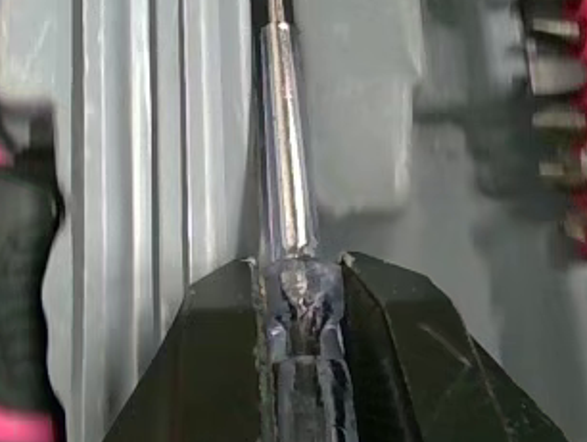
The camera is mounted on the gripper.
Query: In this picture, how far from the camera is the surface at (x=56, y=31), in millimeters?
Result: 109 millimeters.
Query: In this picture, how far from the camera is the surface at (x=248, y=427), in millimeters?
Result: 66 millimeters.
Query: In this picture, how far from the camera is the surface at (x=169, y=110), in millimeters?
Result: 108 millimeters.
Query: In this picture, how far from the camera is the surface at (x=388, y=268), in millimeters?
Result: 96 millimeters.
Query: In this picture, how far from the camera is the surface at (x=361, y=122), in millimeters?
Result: 113 millimeters.
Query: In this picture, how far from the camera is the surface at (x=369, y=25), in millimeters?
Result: 117 millimeters.
